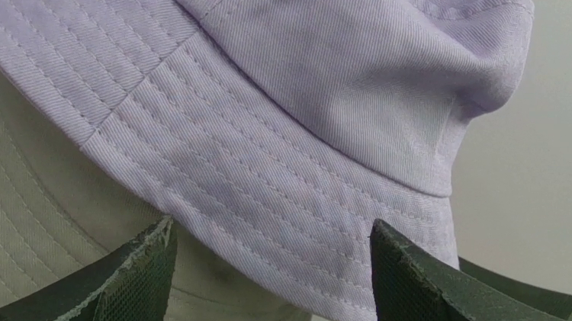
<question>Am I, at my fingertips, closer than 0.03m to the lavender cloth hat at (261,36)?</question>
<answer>nope</answer>
